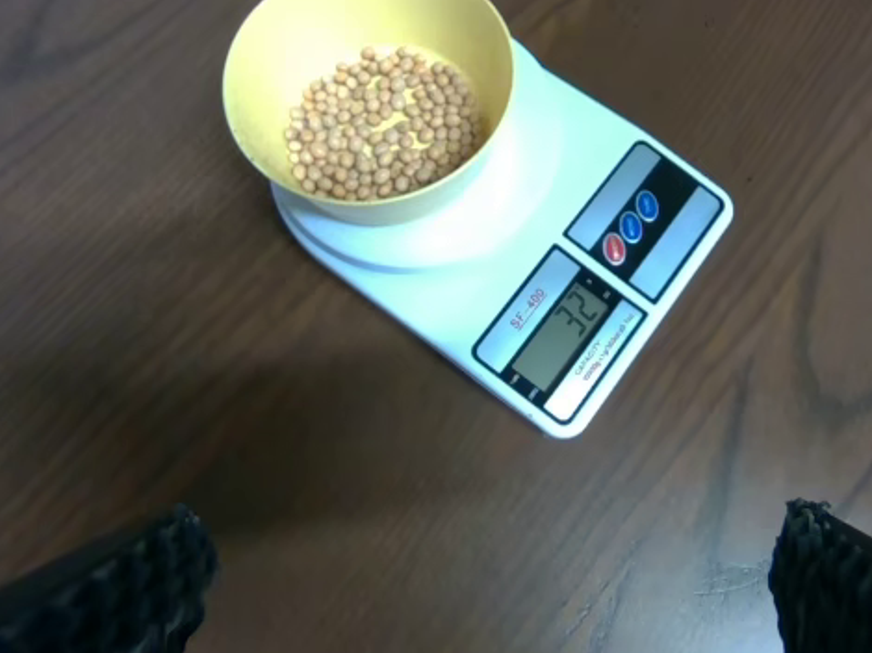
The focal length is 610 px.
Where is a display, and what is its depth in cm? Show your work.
Location: (574, 320)
Endpoints: (529, 379), (592, 294)
Span in pixels = √((592 − 529)² + (379 − 294)²) = 106 px
Real span ≈ 5.0 cm
Depth = focal length × real span / span in pixels = 610 × 5.0 / 106 = 28.8 cm
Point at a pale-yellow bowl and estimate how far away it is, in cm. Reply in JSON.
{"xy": [301, 34], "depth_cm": 26.9}
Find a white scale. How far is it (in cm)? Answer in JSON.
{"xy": [537, 292], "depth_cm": 28.1}
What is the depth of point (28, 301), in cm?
30.1
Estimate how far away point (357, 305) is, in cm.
30.0
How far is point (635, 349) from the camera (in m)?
0.28
